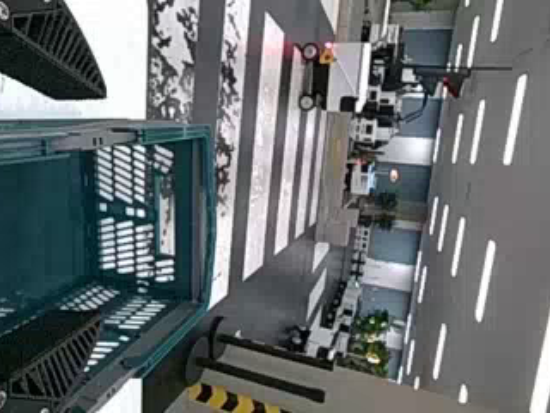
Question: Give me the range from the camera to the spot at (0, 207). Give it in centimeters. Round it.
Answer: Close to 31 cm.

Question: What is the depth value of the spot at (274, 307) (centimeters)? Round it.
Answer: It's 448 cm away.

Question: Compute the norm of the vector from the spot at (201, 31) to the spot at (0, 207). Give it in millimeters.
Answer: It's about 1988 mm.

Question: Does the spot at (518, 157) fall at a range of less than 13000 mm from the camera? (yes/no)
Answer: yes

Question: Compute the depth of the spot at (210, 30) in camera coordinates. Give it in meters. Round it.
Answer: I'd estimate 2.13 m.

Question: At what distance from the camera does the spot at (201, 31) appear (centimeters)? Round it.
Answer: 204 cm from the camera.

